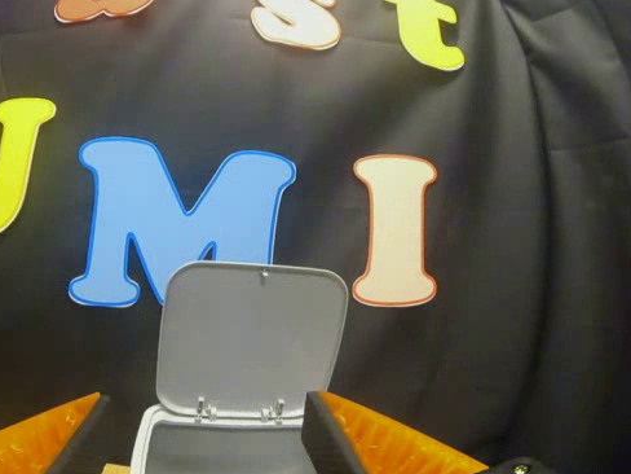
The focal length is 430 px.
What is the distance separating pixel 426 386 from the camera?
28.21 inches

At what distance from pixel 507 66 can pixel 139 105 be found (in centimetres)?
79.8

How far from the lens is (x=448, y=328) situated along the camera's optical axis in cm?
73.2

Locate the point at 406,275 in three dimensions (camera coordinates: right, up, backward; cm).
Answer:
(16.3, -7.5, -71.5)

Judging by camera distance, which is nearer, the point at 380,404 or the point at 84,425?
the point at 84,425

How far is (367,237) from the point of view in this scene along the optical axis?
700 mm

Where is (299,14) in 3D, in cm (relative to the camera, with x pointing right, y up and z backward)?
(-0.5, 49.7, -72.0)

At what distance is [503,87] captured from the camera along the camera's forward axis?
798mm

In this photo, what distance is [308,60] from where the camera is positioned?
70.8cm

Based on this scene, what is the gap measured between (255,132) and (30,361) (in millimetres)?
582

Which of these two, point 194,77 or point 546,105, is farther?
point 546,105

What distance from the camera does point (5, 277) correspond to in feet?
1.732

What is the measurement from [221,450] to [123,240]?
37.8 cm

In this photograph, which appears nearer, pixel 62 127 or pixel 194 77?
pixel 62 127

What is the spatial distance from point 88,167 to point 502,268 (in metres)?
0.777

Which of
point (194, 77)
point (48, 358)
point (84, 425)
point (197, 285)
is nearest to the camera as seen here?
point (84, 425)

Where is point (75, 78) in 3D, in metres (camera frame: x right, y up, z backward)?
(-0.404, 0.322, -0.587)

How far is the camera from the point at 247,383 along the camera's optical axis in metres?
0.420

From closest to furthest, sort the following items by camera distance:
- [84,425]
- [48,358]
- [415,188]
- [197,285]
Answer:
1. [84,425]
2. [197,285]
3. [48,358]
4. [415,188]

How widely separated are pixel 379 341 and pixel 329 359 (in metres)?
0.272

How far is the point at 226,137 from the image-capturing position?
65.2 cm

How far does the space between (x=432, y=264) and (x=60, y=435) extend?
697mm

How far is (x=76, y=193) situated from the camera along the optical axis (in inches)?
22.55
